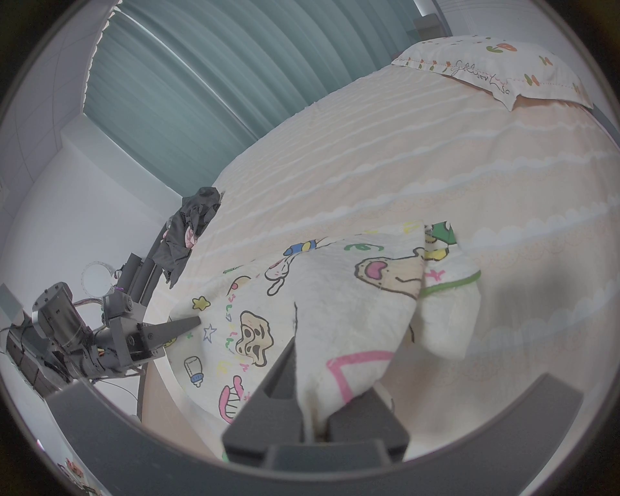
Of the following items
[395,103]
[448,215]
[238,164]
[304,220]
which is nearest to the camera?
[448,215]

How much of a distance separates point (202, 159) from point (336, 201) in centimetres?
208.0

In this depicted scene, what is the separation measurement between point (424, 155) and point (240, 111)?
1629 mm

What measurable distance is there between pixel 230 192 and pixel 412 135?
0.667 meters

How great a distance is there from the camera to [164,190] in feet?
6.107

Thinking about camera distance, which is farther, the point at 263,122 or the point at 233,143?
the point at 233,143

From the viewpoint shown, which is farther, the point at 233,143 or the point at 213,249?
the point at 233,143

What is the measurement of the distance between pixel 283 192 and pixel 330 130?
0.231m

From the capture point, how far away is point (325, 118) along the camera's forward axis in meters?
0.482

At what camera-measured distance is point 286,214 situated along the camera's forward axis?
279 mm

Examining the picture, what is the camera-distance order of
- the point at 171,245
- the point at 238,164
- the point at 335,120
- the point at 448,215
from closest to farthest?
the point at 448,215 < the point at 335,120 < the point at 171,245 < the point at 238,164

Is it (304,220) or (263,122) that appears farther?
(263,122)

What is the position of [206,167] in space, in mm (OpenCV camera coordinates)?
(-1228, -961, 1675)

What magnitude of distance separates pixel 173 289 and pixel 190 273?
159 millimetres

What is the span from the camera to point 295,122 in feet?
2.374

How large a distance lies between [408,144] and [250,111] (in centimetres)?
154.4

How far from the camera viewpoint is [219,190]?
33.76 inches

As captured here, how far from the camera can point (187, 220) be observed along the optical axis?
60.7 cm

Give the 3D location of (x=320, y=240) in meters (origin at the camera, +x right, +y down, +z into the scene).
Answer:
(0.013, -0.011, 0.202)

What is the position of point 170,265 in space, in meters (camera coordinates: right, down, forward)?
(-0.554, 0.068, 0.547)

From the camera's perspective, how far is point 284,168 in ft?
1.338

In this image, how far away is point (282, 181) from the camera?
1.202ft

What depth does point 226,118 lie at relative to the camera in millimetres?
1182
